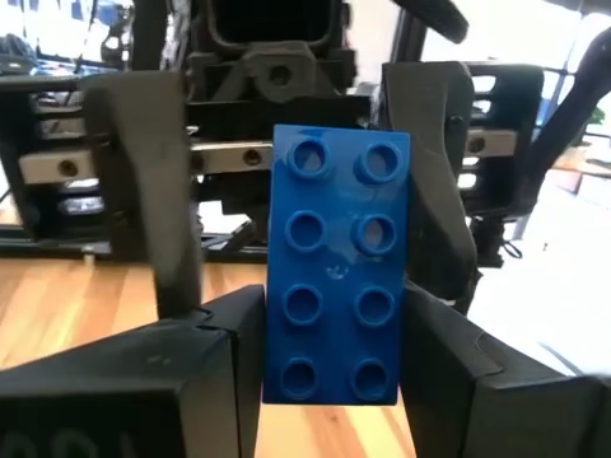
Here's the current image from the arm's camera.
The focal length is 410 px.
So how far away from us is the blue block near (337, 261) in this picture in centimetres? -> 9.4
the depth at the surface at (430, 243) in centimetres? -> 9.6
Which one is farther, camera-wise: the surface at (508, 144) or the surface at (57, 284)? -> surface at (57, 284)
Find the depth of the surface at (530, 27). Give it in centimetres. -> 439.8
